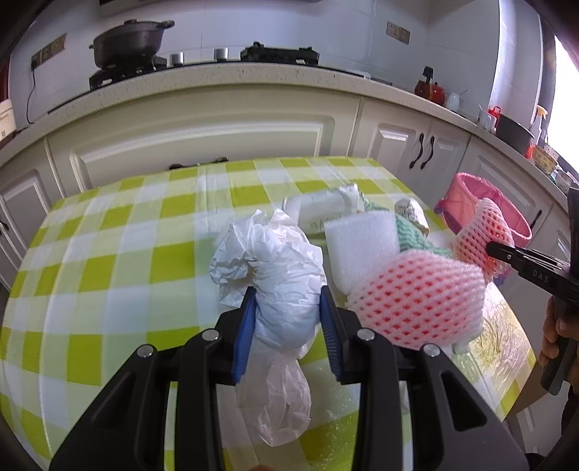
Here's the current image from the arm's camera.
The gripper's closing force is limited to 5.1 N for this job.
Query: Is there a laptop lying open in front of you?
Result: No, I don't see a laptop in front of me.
Query: Camera-to-crumpled white plastic bag @ (279, 275) range? Measure in cm.
Result: 11.8 centimeters.
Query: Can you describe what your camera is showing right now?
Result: My black gripper fingers are over a table with a green, yellow and white checked covering, where crumpled white plastic and a pile of other items lie, with a kitchen counter behind and another gripper at the right.
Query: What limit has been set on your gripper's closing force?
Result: My gripper's closing force is limited to 5.1 N.
Query: depth check: the spot at pixel (169, 129) vs the spot at pixel (193, 252), which is farther
Result: The spot at pixel (169, 129).
Query: Compare the depth of the spot at pixel (280, 82) and the spot at pixel (436, 280). Which is farther?
Result: The spot at pixel (280, 82).
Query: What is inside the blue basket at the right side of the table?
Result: The basket at the right side of the table is pink, not blue.
Query: Compared with the spot at pixel (146, 204), is the checked table @ (109, 254) closer to the camera?
Result: Yes.
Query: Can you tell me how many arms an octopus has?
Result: An octopus has eight arms.
